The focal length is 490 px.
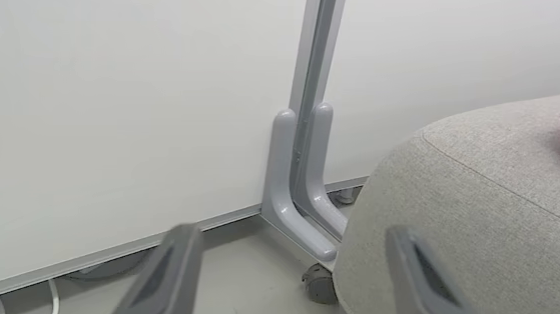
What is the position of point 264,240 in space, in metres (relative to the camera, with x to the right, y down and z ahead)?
(-0.024, 0.143, 0.831)

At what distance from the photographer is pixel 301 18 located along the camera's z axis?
674 mm

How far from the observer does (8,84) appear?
0.490 meters

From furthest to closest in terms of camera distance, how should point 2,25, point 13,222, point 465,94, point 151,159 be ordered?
point 465,94 → point 151,159 → point 13,222 → point 2,25

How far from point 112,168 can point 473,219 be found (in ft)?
1.356

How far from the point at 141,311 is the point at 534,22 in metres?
1.135

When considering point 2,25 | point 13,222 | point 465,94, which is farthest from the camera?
point 465,94

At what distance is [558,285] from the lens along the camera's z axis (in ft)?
1.142

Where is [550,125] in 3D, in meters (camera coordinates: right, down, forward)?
(0.273, -0.032, 0.481)

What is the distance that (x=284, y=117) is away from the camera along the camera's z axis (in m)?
0.732

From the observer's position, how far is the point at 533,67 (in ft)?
3.675

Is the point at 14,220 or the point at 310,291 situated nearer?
the point at 14,220

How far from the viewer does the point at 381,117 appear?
0.883m

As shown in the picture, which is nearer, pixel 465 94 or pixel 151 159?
pixel 151 159

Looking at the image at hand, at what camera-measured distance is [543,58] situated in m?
1.129

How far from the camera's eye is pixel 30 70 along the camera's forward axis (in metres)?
0.495

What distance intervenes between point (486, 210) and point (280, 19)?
0.377 metres

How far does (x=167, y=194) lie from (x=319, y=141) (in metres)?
0.262

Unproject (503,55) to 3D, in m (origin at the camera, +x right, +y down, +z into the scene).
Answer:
(0.467, -0.213, 1.016)

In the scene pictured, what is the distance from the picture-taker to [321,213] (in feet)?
2.652

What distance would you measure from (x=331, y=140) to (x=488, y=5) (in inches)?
15.50

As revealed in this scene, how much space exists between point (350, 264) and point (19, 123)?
375 millimetres

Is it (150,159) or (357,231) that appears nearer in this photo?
(357,231)
